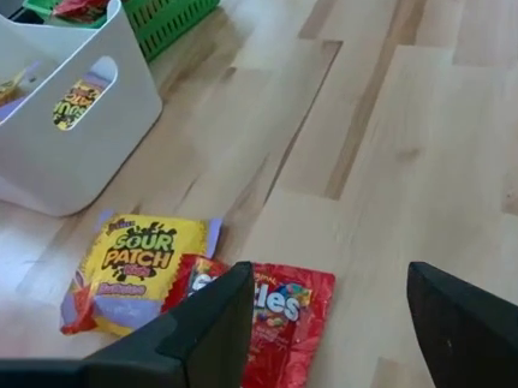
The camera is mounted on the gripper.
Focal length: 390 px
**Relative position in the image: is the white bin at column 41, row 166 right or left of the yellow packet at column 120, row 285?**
Left

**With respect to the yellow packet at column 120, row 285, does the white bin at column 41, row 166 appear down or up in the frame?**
Up

